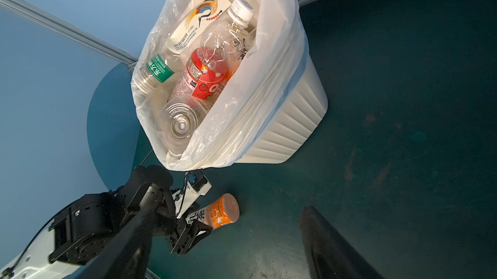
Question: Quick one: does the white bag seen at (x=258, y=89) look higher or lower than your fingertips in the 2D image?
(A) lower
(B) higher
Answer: B

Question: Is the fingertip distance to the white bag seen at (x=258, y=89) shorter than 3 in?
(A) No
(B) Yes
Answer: A

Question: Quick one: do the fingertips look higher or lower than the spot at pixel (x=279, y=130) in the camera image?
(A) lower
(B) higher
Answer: A

